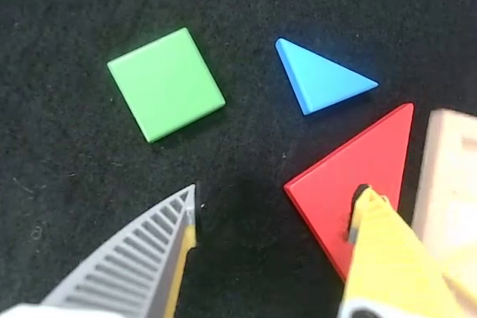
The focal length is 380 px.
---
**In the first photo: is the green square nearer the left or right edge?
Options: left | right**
left

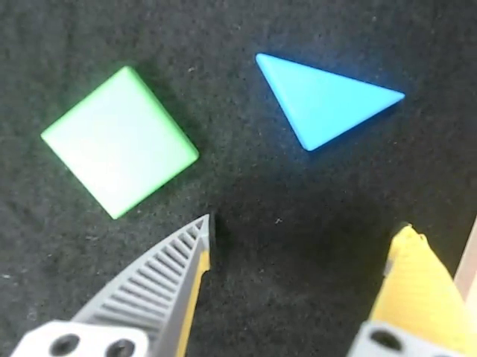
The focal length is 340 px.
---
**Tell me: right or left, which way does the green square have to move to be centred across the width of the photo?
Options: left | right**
right

